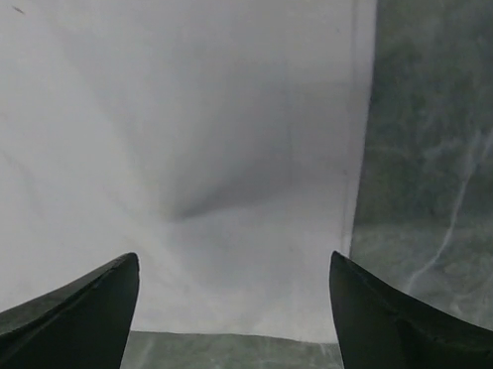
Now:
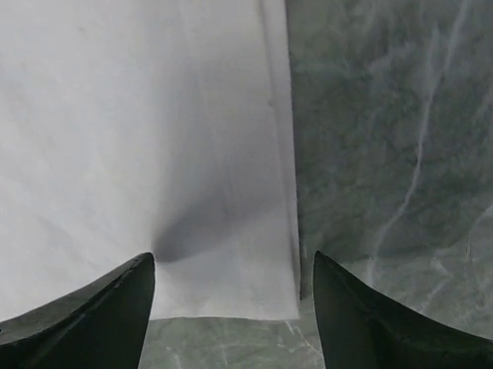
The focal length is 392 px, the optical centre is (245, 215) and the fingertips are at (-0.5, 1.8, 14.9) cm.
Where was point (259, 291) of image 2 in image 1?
[305, 317]
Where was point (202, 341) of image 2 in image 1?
[244, 356]
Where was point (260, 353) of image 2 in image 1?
out of view
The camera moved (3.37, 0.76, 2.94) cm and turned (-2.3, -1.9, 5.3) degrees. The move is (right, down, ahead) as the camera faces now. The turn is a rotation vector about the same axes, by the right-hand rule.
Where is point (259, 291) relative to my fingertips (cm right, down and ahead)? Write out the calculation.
Same point in image 1: (305, 317)
Lens distortion: small
With the camera's turn undone = (305, 317) rotated by (2.3, 1.9, -5.3) degrees = (326, 294)
Shift in x = 326 − 259 = 67 px
Pixels from centre = 326 − 245 = 81 px
Depth = (focal length × move right − pixels from centre × move ahead) ÷ shift = (392 × 3.37 − 81 × 2.94) ÷ 67 = (1321.04 − 238.14) ÷ 67 = 1082.9 ÷ 67 = 16.2 cm
Right of the camera = (x − centre x) × depth ÷ focal length = (259 − 245) × 16.2 ÷ 392 = 0.6 cm
Down from the camera = (y − centre y) × depth ÷ focal length = (291 − 215) × 16.2 ÷ 392 = 3.1 cm
Offset = (right, down, depth) − fingertips = (0.6, 3.1, 16.2) − (-0.5, 1.8, 14.9) = (1.1, 1.3, 1.3) cm
Would the fingertips close on that exact spot? maybe
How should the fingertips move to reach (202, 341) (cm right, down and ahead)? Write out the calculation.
Same point in image 1: (244, 356)
Lens distortion: small
With the camera's turn undone = (244, 356) rotated by (2.3, 1.9, -5.3) degrees = (269, 338)
Shift in x = 269 − 202 = 67 px
Pixels from centre = 269 − 245 = 24 px
Depth = (focal length × move right − pixels from centre × move ahead) ÷ shift = (392 × 3.37 − 24 × 2.94) ÷ 67 = (1321.04 − 70.56) ÷ 67 = 1250.48 ÷ 67 = 18.7 cm
Right of the camera = (x − centre x) × depth ÷ focal length = (202 − 245) × 18.7 ÷ 392 = -2.1 cm
Down from the camera = (y − centre y) × depth ÷ focal length = (341 − 215) × 18.7 ÷ 392 = 6.0 cm
Offset = (right, down, depth) − fingertips = (-2.1, 6.0, 18.7) − (-0.5, 1.8, 14.9) = (-1.6, 4.2, 3.8) cm
Would the fingertips close on that exact spot? no
